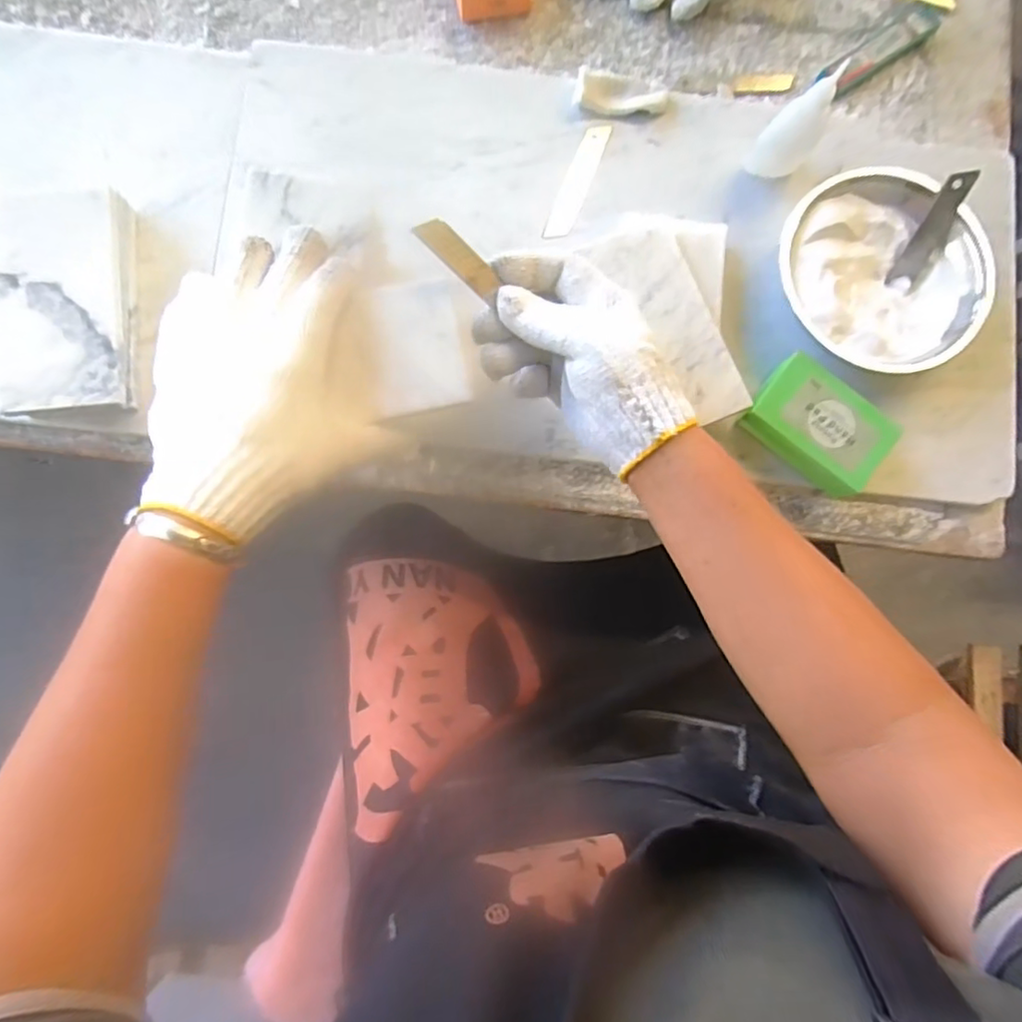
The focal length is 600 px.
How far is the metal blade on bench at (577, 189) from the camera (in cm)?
46.0
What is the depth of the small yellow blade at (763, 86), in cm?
48.7
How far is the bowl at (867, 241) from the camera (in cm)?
44.3
